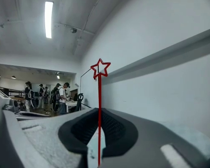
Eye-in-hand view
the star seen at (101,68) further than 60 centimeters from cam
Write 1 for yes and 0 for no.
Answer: 1
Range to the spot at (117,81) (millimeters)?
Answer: ~1193 millimeters
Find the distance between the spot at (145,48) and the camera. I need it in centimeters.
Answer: ~60.5 centimeters
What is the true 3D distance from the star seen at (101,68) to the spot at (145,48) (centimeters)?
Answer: ~94.5 centimeters
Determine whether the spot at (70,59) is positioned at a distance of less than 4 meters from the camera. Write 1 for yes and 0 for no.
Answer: 1
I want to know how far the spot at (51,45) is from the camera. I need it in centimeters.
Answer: ~208.1 centimeters
